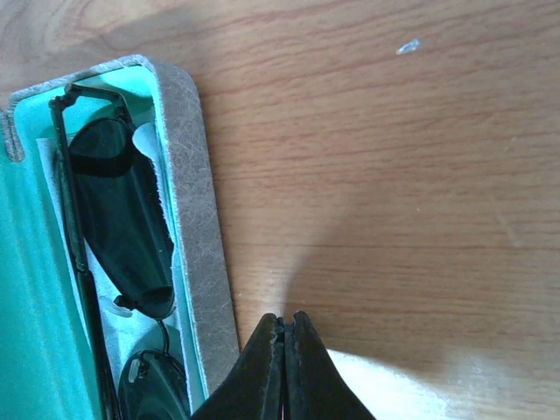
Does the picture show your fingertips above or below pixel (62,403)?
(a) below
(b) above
b
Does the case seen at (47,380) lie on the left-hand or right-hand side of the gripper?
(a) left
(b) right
a
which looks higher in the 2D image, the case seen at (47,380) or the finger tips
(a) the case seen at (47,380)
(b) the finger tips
b
